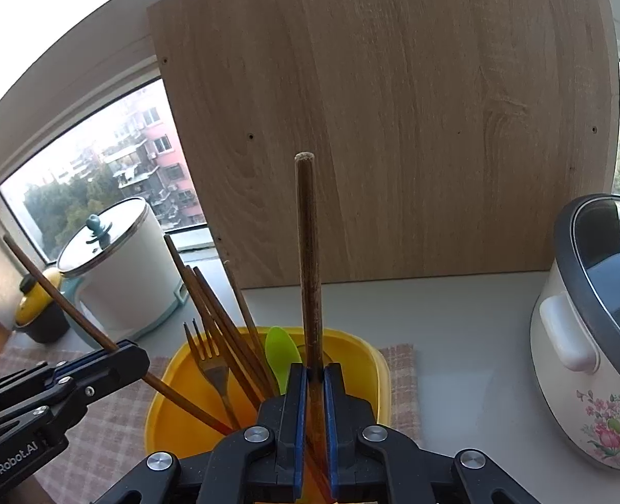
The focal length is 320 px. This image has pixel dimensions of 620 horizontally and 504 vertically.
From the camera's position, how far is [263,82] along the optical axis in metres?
0.294

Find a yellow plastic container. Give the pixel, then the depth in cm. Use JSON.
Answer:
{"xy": [362, 355], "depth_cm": 17.6}

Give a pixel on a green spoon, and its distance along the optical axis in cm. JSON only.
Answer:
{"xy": [281, 350], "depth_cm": 18.6}

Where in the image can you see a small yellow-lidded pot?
(37, 309)

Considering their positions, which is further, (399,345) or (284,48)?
(399,345)

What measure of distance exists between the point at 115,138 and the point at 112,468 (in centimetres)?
50.9

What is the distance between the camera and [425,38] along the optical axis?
244mm

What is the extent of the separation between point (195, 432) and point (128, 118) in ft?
1.587

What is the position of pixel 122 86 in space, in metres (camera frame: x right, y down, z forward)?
(-0.268, -0.250, 0.352)

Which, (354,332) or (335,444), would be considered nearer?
(335,444)

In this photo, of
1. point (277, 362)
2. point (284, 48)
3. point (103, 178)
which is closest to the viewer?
point (277, 362)

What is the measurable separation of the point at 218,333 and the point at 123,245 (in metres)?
0.240

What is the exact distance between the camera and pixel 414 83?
0.272 m

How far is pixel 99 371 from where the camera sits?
122 millimetres

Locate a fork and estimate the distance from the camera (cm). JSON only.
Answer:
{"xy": [211, 360], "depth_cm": 20.2}

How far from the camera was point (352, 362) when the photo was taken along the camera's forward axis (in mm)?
187

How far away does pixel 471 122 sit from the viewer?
0.920 ft

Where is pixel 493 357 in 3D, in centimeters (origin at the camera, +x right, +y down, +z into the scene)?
(19.8, 10.8, 28.3)

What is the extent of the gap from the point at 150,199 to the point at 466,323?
55.6cm

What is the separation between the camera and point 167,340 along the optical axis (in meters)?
0.396

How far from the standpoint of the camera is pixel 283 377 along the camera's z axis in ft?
0.627
